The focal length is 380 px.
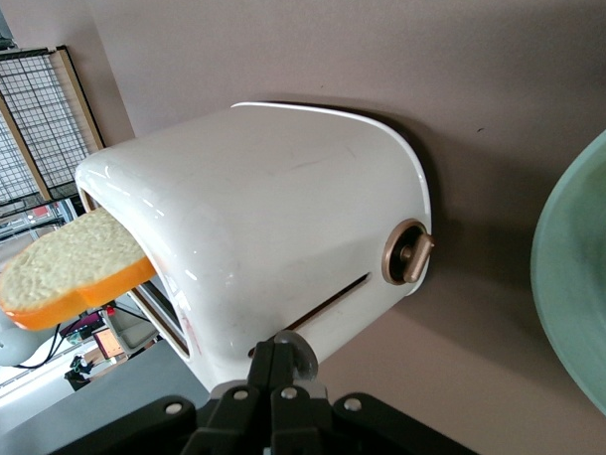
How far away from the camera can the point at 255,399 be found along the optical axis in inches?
4.29

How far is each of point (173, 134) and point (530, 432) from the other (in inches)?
12.53

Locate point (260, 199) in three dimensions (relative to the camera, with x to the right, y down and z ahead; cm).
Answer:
(-1.9, -1.3, 17.5)

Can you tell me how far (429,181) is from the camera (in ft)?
0.784

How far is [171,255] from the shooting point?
0.162 m

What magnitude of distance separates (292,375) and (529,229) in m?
0.154

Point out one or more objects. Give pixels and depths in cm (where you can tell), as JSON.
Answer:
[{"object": "small grey toaster button", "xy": [299, 355]}, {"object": "bronze round dial", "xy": [407, 253], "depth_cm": 21.5}]

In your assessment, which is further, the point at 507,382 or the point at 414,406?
the point at 414,406

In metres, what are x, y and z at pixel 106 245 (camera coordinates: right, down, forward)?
(-0.119, 0.011, 0.230)

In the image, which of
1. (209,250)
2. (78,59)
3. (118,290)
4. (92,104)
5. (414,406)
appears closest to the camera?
(209,250)

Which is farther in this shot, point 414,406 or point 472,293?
point 414,406

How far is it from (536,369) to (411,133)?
0.542ft

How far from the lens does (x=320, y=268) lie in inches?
7.13

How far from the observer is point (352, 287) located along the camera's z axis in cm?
20.3

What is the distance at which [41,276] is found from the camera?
219mm

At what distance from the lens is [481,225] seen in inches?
8.82

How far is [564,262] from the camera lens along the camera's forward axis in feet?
0.594

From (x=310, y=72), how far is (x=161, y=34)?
254 mm
